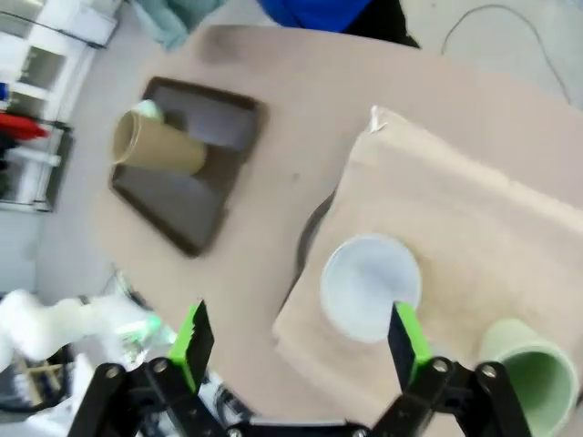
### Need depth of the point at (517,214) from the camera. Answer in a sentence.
Looking through the camera, the point at (517,214) is about 309 millimetres away.

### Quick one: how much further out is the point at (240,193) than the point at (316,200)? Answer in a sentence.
The difference in camera distance, the point at (240,193) minus the point at (316,200), is 71 millimetres.

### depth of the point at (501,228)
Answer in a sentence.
Seen from the camera, the point at (501,228) lies at a depth of 323 millimetres.

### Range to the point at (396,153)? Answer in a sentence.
The camera is separated from the point at (396,153) by 382 millimetres.

